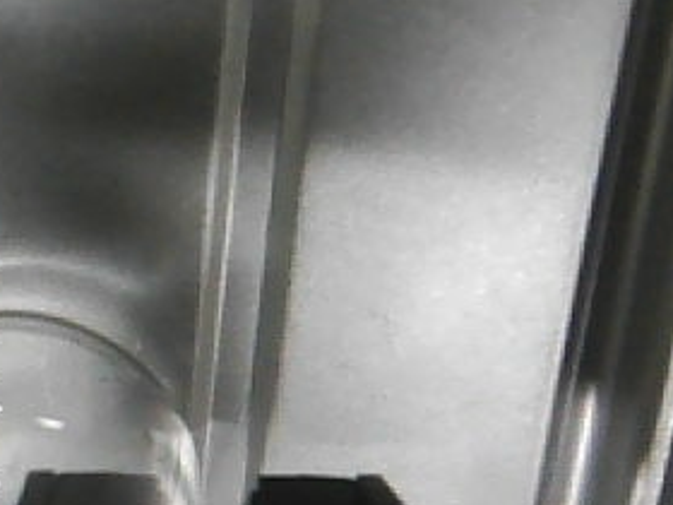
<question>Tell me how far into the scene the spot at pixel (37, 462) sits, measured from the camera. Measure in centimeters.</question>
<answer>15.2 cm</answer>
<question>For this image, determine the depth of the spot at pixel (424, 131). Measure in centimeters.</question>
<answer>14.5 cm</answer>
<question>Could you work out the distance between the spot at pixel (277, 342) and the spot at pixel (75, 234) (centimeters)?</question>
<answer>2.9 cm</answer>
<question>Could you check if the spot at pixel (277, 342) is closer to the camera than 9 cm? Return a boolean.</question>
<answer>false</answer>
<question>how far away is the spot at pixel (37, 462) from the spot at pixel (556, 116)
Measure in centimeters.</question>
<answer>7.9 cm</answer>
<question>Camera distance of the spot at pixel (347, 325) (centimeters)?</question>
<answer>15.1 cm</answer>
<question>depth of the spot at pixel (647, 503)
Measure in centimeters.</question>
<answer>16.4 cm</answer>
<question>How far does the camera sit from the spot at pixel (556, 116) (centimeters)?</question>
<answer>14.7 cm</answer>
